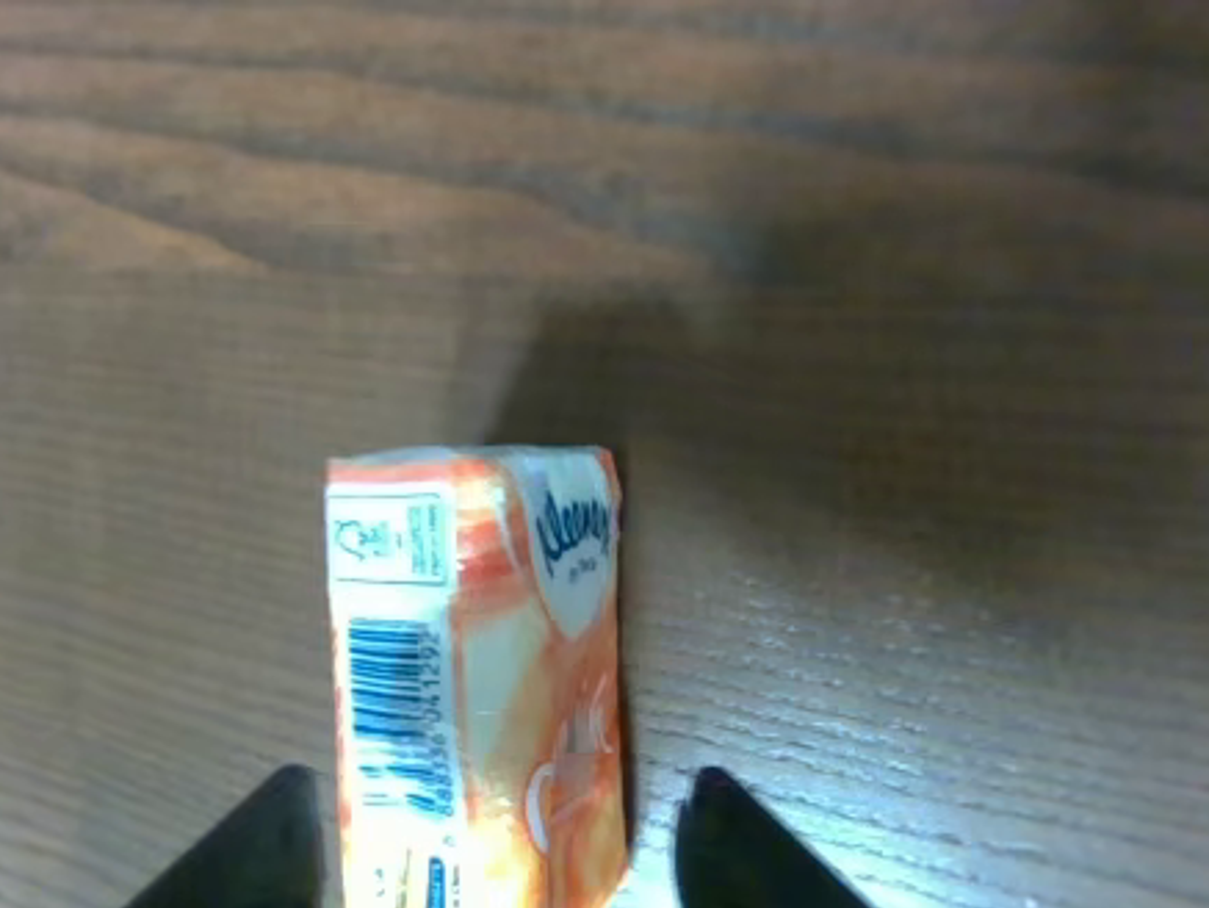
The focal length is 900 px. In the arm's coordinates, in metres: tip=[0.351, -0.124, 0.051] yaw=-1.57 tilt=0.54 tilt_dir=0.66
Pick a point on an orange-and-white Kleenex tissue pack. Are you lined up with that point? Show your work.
Orange-and-white Kleenex tissue pack: at (468, 530)
Going straight down, the gripper lands at: (517, 780)
Error right in the image ≈ -0.004 m
Error up in the image ≈ 0.030 m
Image right, in the arm's axes = (cos(yaw), sin(yaw)) = (cos(-1.57), sin(-1.57)) = (0.001, -1.000)
Image up, in the arm's axes = (-sin(yaw), cos(yaw)) = (1.000, 0.001)
Move = error right × image right + error up × image up = -0.004 × (0.001, -1.000) + 0.030 × (1.000, 0.001) = (0.030, 0.004) m
Goal = tip + move = (0.351, -0.124) + (0.030, 0.004) = (0.381, -0.120) m
Length of the move = √(0.030² + 0.004²) = 0.030 m
Lined up (within 0.02 m)? 0.030 ≥ 0.02, so no
